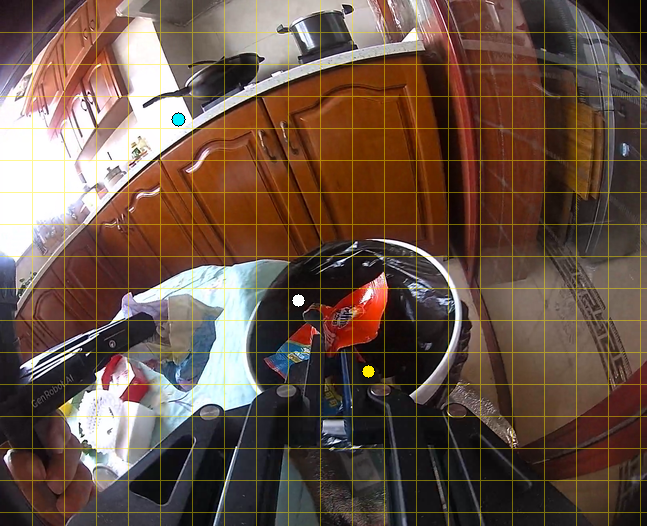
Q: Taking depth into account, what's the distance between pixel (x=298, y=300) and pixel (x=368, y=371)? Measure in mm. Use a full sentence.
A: The actual distance between pixel (x=298, y=300) and pixel (x=368, y=371) is close to 202 mm.
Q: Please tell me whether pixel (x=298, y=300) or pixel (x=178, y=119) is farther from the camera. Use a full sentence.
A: Of pixel (x=298, y=300) and pixel (x=178, y=119), the one farther from the camera is pixel (x=178, y=119).
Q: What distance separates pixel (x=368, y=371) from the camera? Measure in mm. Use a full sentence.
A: The z-distance from the camera to pixel (x=368, y=371) is 94 mm.
